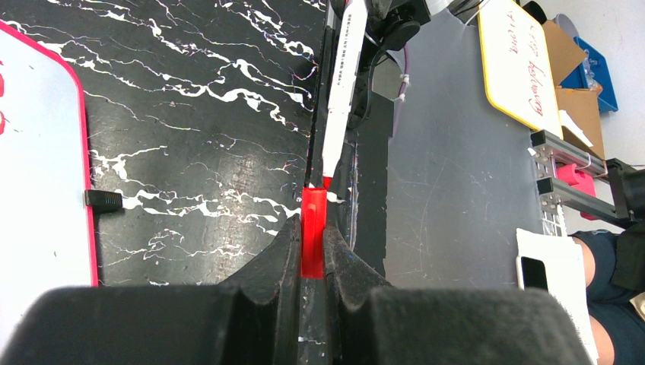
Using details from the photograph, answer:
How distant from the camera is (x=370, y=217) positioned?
0.432 meters

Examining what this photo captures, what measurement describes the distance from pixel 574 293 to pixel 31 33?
33.93 inches

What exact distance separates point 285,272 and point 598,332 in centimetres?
86.9

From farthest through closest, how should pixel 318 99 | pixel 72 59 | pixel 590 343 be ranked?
pixel 590 343, pixel 318 99, pixel 72 59

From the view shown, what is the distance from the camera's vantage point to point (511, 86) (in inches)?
27.32

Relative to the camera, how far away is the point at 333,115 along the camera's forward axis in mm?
140

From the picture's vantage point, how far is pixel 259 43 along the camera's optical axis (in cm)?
42.1

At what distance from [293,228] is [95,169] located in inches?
10.12

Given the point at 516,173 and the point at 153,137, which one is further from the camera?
the point at 516,173

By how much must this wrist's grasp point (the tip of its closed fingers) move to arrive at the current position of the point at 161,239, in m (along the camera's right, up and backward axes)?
(-0.143, -0.033, -0.159)

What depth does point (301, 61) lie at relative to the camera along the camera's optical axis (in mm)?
447

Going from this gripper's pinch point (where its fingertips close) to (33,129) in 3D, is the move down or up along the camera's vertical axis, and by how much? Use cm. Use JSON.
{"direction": "up", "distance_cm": 5.8}

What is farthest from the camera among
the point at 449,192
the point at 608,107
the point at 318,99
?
the point at 608,107

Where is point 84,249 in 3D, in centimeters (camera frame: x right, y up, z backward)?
(-17.9, -4.9, -25.1)

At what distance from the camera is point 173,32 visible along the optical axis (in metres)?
0.368

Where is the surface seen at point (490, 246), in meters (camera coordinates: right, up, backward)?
(0.287, -0.100, -0.538)

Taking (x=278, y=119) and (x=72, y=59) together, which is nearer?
(x=72, y=59)

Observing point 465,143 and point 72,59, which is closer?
point 72,59

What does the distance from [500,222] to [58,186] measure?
60.9 cm

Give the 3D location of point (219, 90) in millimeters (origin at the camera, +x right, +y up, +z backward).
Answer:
(-112, 109, -377)

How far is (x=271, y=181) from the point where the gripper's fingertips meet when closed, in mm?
236

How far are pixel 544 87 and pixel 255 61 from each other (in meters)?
0.729

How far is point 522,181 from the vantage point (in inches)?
25.09

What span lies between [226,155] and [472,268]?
402 millimetres

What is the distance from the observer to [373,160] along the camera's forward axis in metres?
0.460

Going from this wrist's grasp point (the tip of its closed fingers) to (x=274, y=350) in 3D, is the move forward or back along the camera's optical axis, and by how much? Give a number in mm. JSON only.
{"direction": "back", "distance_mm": 93}

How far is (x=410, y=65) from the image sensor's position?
559 mm
